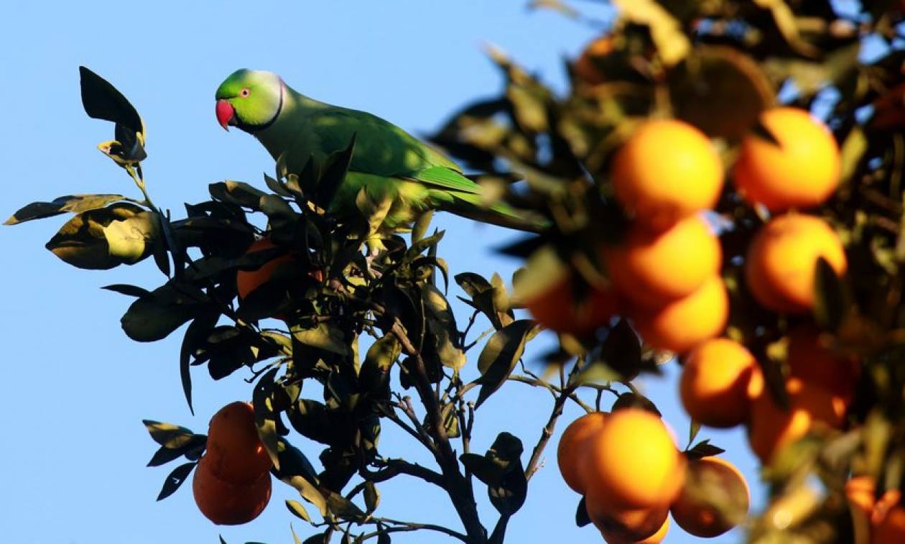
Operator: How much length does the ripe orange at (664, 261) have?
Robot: Roughly 6.5 centimetres at its longest.
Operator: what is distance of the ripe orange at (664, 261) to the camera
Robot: Approximately 104.8 centimetres.
